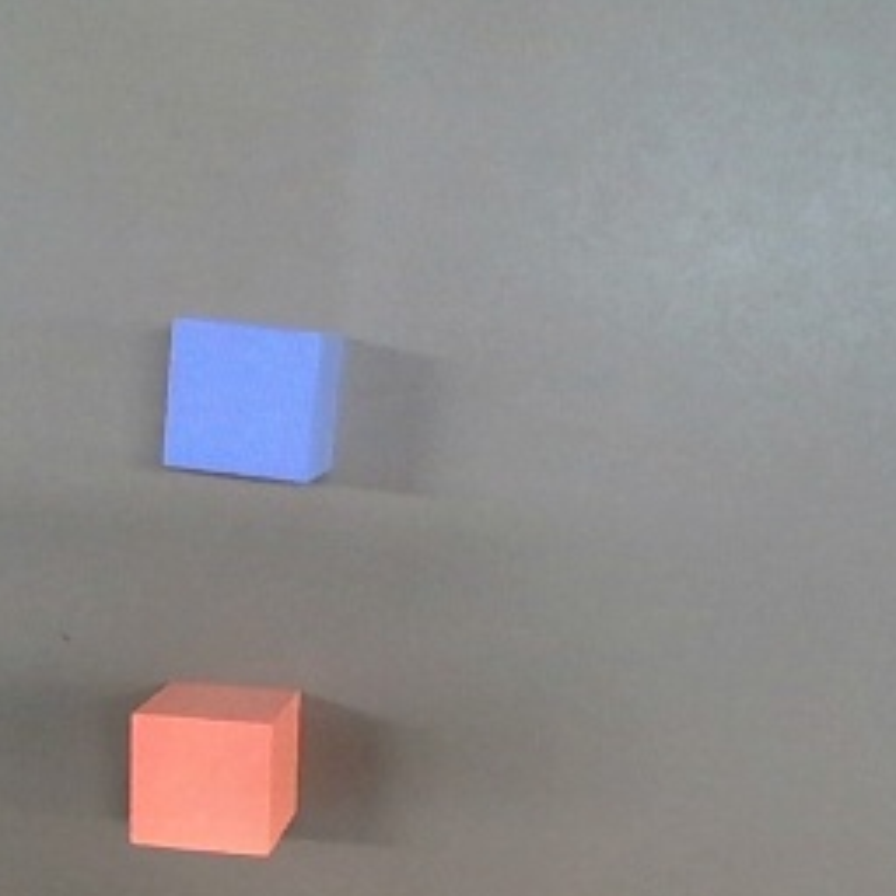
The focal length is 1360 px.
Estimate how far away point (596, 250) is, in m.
0.585
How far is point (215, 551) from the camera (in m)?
0.628
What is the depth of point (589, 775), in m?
0.638
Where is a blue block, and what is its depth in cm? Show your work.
Pixel: (253, 397)
Edges: (246, 474), (259, 327)
Size in the image = √((259 - 246)² + (474 - 327)²) = 148 px
True size ≈ 5.9 cm
Distance from the camera = focal length × true size / size in the image = 1360 × 5.9 / 148 = 54.2 cm
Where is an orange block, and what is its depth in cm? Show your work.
Pixel: (215, 747)
Edges: (132, 763), (296, 773)
Size in the image = √((296 - 132)² + (773 - 763)²) = 164 px
True size ≈ 7.1 cm
Distance from the camera = focal length × true size / size in the image = 1360 × 7.1 / 164 = 58.9 cm
